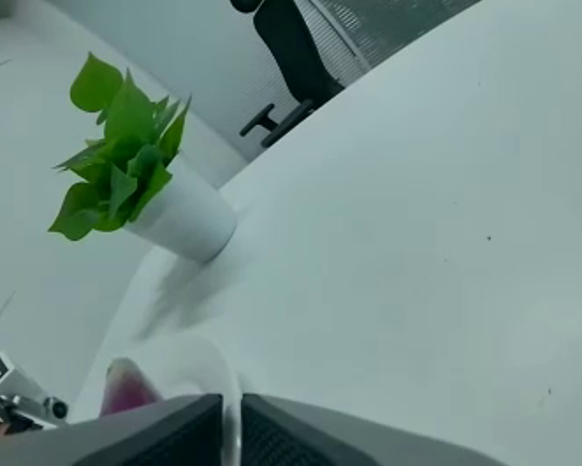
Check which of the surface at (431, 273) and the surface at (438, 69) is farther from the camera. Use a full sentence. Of the surface at (431, 273) and the surface at (438, 69), the one farther from the camera is the surface at (438, 69).
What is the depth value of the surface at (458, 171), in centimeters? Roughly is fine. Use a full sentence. The camera's distance to the surface at (458, 171) comes out to 14 centimetres.
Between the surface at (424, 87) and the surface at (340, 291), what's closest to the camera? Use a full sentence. The surface at (424, 87) and the surface at (340, 291) differ in depth, and the closer of them is the surface at (340, 291).
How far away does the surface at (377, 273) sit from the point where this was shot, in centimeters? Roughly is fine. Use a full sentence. The depth of the surface at (377, 273) is 14 centimetres.
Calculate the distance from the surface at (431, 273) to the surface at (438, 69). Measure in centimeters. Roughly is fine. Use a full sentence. The surface at (431, 273) and the surface at (438, 69) are 21 centimetres apart.
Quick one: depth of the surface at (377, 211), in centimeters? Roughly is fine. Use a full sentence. Along the camera's viewing axis, the surface at (377, 211) is 16 centimetres out.
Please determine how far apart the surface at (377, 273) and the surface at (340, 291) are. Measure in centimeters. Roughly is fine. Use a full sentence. The 3D distance between the surface at (377, 273) and the surface at (340, 291) comes to 2 centimetres.
